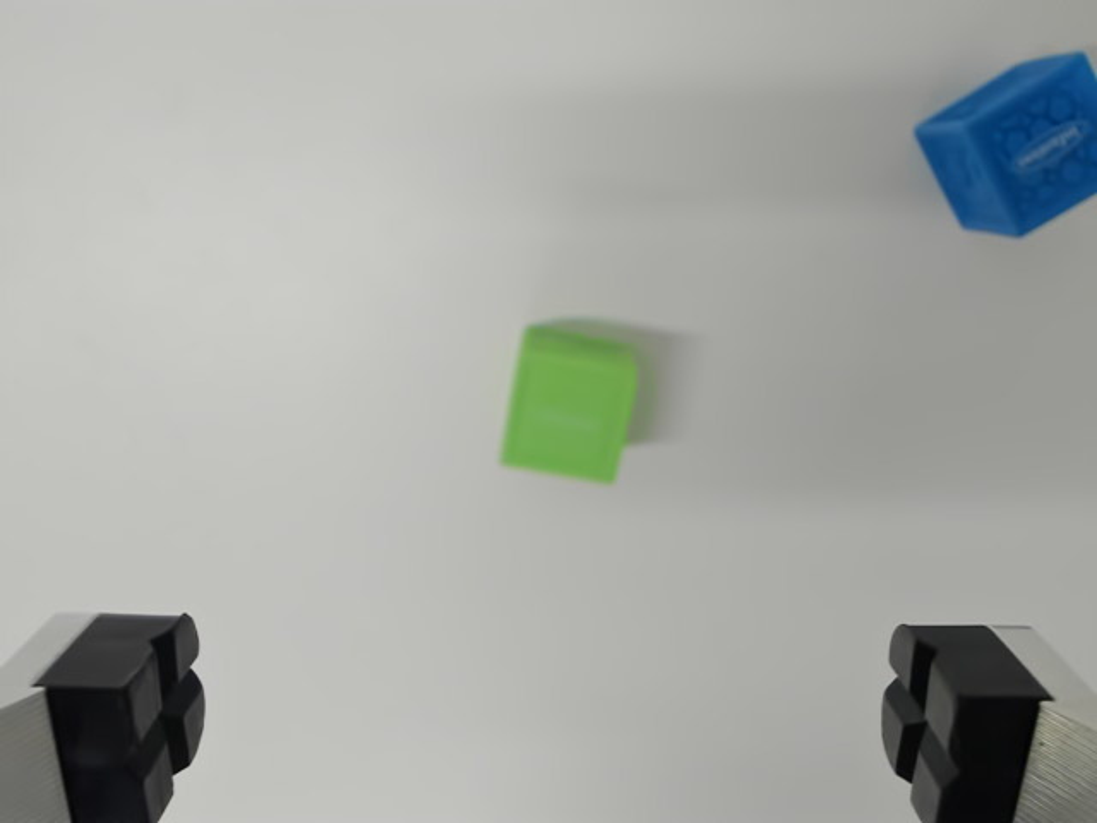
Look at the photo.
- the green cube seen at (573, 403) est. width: 0.054 m.
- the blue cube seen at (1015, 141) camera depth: 0.348 m.
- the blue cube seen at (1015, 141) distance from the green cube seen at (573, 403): 0.207 m.
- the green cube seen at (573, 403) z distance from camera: 0.381 m.
